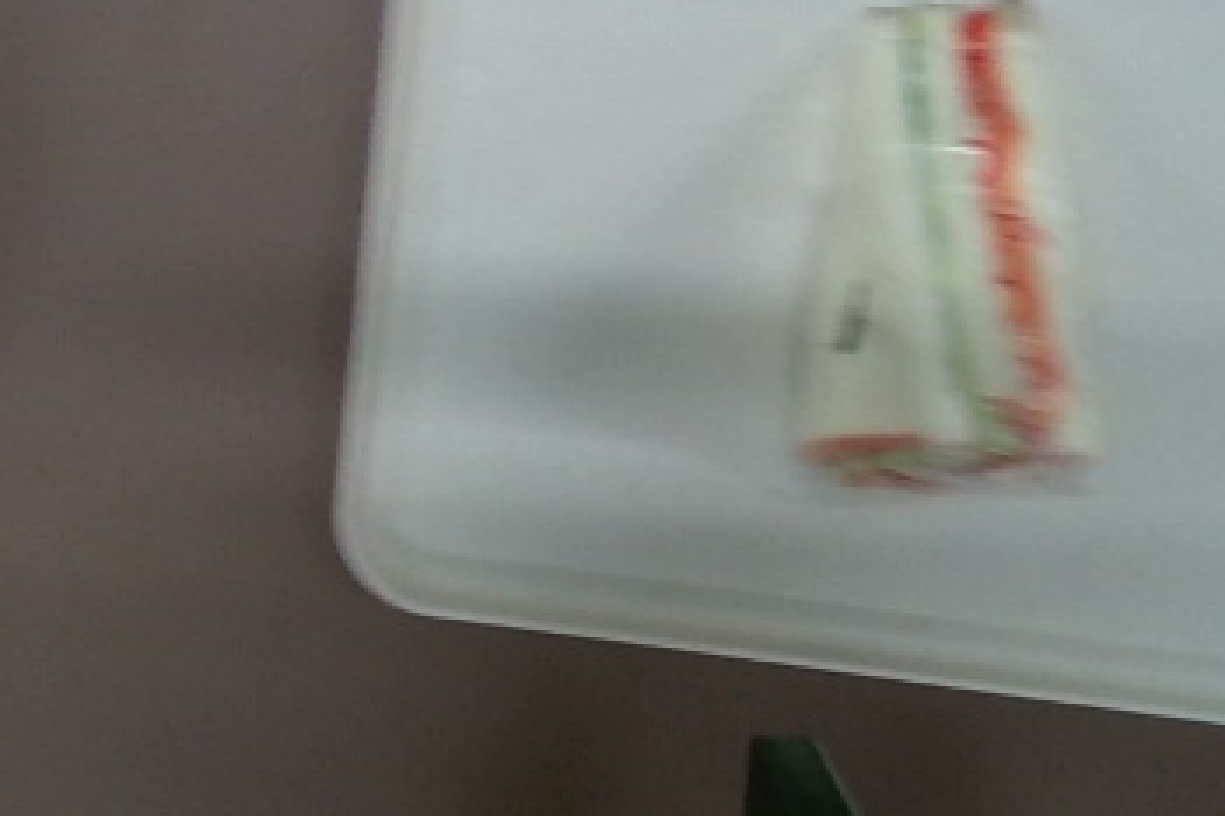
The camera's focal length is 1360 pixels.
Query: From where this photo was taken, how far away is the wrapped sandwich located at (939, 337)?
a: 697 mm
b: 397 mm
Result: b
